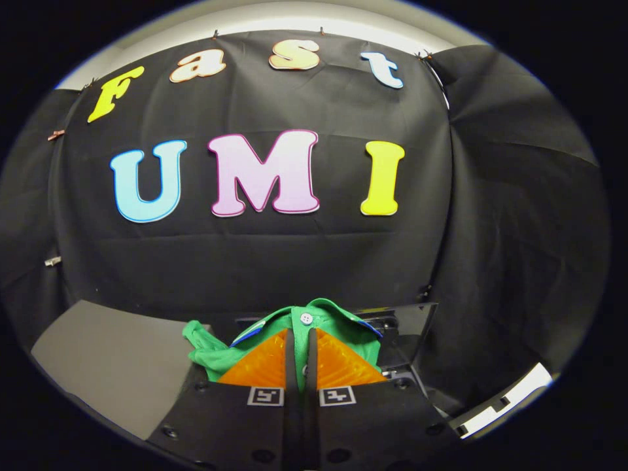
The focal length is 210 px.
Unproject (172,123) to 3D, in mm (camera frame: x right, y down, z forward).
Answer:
(-478, -453, 519)

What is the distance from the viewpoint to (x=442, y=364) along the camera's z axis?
700mm

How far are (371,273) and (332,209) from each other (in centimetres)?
32.1

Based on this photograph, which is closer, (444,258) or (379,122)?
(379,122)

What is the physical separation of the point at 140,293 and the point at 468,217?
1384mm

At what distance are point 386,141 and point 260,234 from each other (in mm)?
582

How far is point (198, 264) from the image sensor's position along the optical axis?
67.4 cm

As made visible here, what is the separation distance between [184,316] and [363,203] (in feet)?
2.846

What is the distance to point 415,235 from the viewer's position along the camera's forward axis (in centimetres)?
77.9

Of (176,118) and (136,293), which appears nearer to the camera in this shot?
(176,118)

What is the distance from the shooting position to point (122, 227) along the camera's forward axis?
57.1 centimetres

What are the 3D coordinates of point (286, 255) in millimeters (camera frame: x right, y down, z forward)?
(-94, 77, 720)

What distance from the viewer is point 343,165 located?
26.39 inches

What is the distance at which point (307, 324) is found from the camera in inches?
5.23

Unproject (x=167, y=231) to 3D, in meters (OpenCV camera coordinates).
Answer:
(-0.509, -0.023, 0.621)

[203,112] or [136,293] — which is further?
[136,293]

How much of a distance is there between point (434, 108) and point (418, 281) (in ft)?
2.894

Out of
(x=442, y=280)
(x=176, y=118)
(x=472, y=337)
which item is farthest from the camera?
(x=442, y=280)

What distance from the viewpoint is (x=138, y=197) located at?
0.559m

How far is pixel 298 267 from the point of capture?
2.423 ft

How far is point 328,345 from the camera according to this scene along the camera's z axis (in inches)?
4.16

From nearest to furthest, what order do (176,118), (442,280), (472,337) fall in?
(176,118) < (472,337) < (442,280)

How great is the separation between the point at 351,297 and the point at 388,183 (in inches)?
20.22
